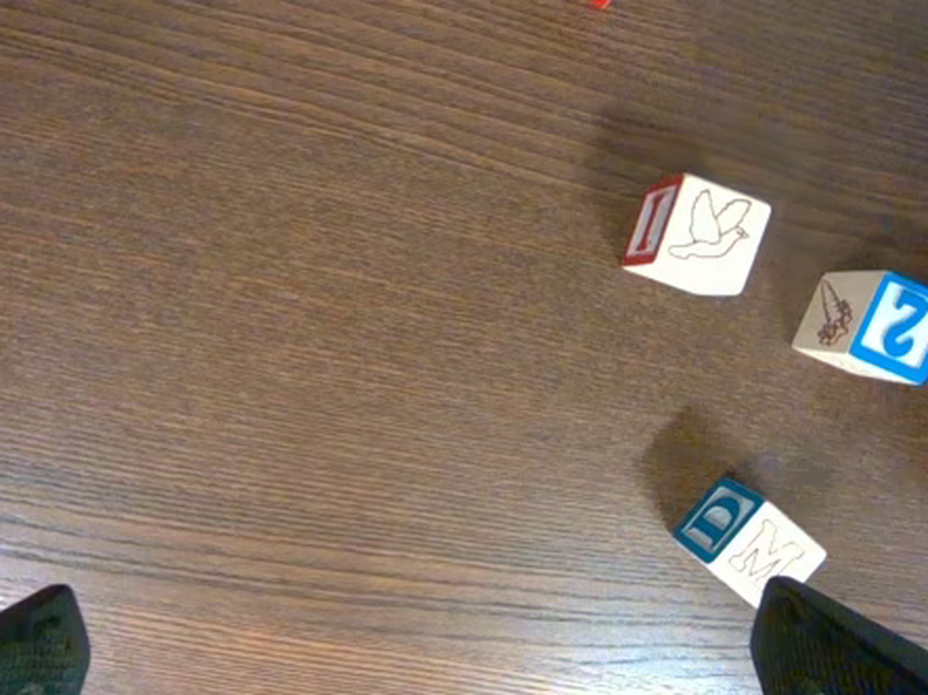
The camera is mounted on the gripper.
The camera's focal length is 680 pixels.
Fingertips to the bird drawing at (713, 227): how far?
I estimate 6.6 inches.

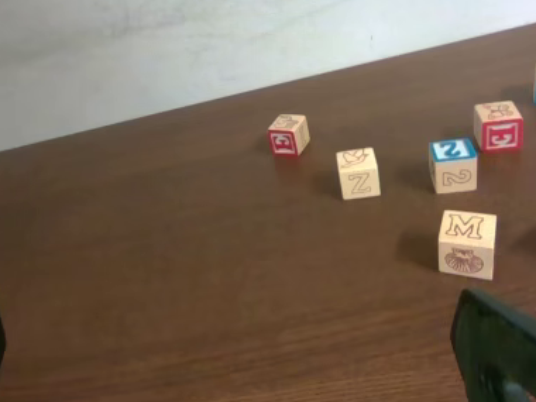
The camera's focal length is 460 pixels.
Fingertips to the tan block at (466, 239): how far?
I estimate 9.1 inches.

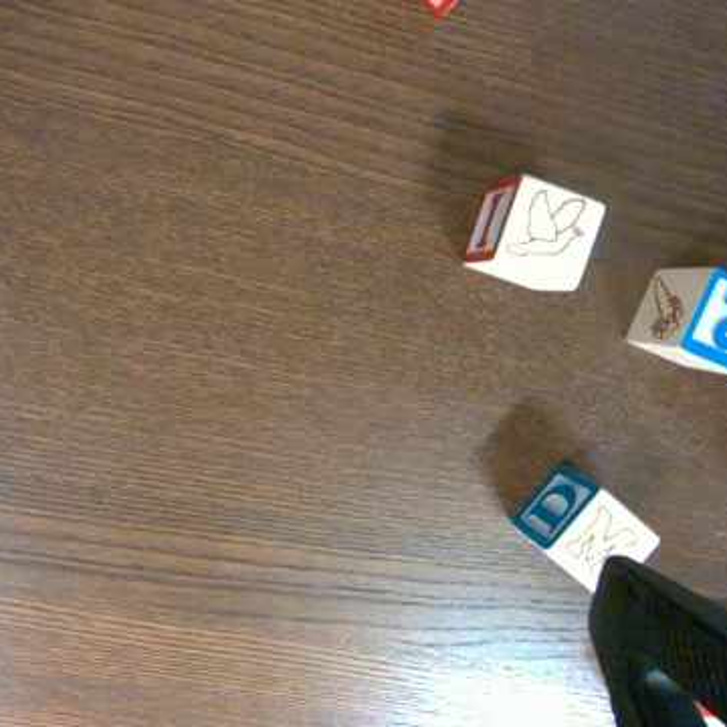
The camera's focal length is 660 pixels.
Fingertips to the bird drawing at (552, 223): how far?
I estimate 6.6 inches.

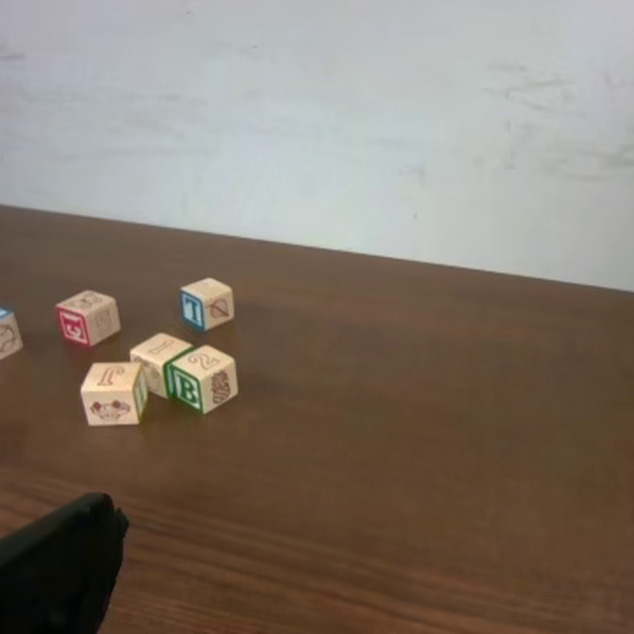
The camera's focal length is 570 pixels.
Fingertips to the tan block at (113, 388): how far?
I estimate 12.2 inches.

